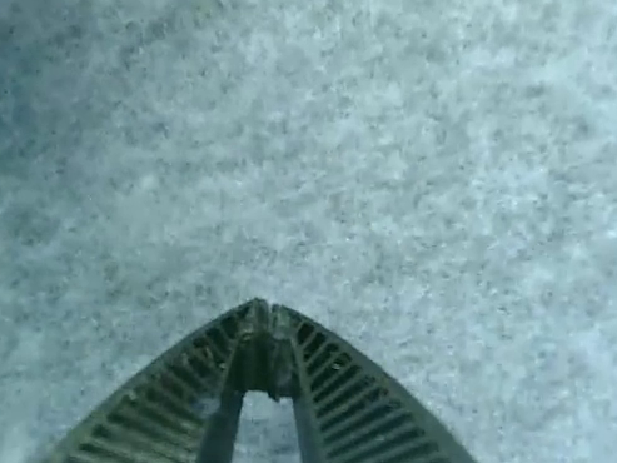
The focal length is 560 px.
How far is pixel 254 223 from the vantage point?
0.464ft

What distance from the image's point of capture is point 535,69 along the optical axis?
14.1 cm

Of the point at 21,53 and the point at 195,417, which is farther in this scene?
the point at 21,53

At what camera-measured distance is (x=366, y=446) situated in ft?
0.286

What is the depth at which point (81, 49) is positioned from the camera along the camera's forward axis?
0.491 ft

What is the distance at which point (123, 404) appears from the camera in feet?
0.305

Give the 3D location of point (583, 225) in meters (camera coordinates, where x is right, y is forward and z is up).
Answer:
(0.066, 0.136, 0.001)

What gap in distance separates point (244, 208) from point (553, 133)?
0.079 metres

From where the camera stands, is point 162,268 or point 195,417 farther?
point 162,268

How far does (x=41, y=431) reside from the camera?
0.457 ft

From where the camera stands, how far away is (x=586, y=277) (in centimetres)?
13.4

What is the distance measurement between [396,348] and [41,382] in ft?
0.286

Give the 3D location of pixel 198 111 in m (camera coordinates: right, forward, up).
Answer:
(-0.029, 0.146, 0.031)

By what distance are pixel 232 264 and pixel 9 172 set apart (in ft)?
0.210

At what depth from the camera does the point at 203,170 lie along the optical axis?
0.144 metres

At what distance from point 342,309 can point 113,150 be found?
7.2 cm

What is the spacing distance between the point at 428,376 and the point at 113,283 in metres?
0.080

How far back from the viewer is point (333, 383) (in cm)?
10.2

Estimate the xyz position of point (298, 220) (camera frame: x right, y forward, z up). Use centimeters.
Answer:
(-0.3, 14.1, 0.3)

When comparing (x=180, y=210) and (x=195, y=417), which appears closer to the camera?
(x=195, y=417)

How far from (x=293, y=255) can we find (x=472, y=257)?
1.72 inches
